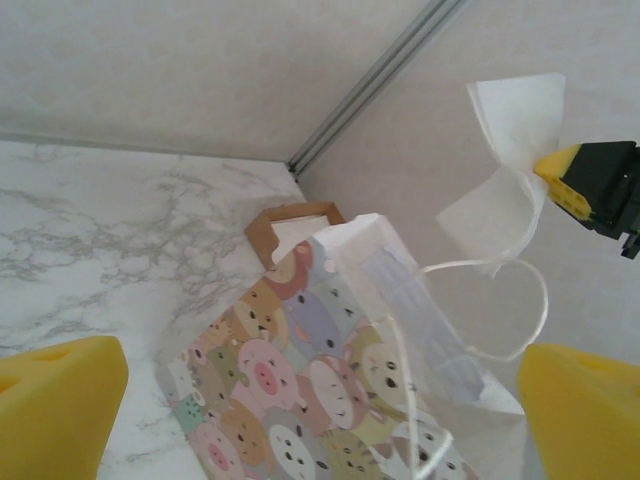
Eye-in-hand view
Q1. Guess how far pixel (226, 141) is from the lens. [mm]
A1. Its depth is about 713 mm.

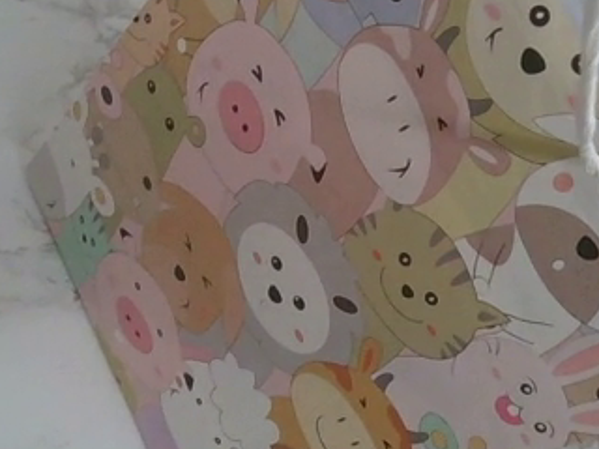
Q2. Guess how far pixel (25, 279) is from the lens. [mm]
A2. Its depth is about 356 mm.

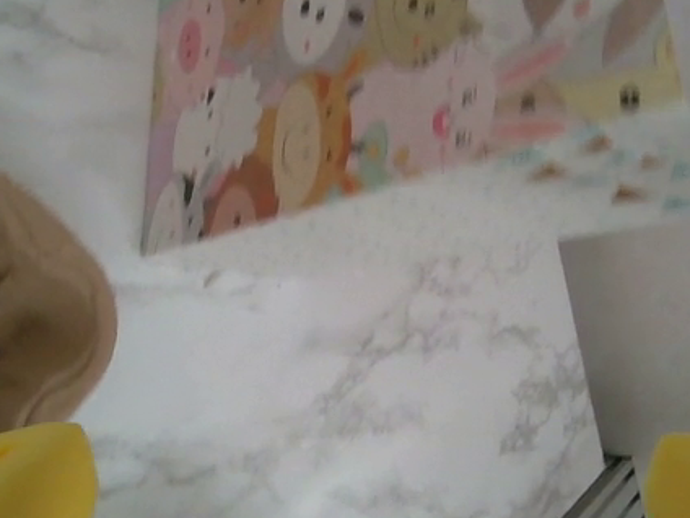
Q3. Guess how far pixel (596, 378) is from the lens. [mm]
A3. Its depth is about 736 mm.

